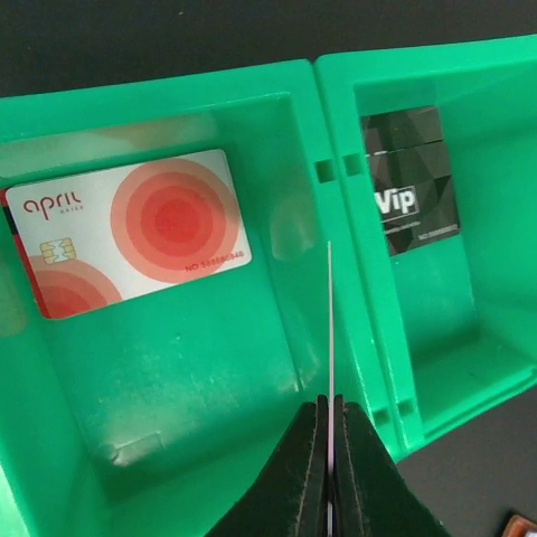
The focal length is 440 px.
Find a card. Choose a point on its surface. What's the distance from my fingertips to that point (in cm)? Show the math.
Where the fingertips would meet: at (330, 423), depth ≈ 9.6 cm
Card: at (106, 237), depth ≈ 18.1 cm
Forward = object depth - fingertip depth = 18.1 - 9.6 = 8.5 cm
Right of the fingertips ≈ -9.2 cm
Down from the fingertips ≈ -4.7 cm
Total distance = sqrt(forward^2 + right^2 + down^2) = sqrt(8.5^2 + (-9.2)^2 + (-4.7)^2) = 13.4 cm
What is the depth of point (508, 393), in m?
0.23
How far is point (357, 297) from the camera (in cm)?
14.8
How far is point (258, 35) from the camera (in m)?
0.21
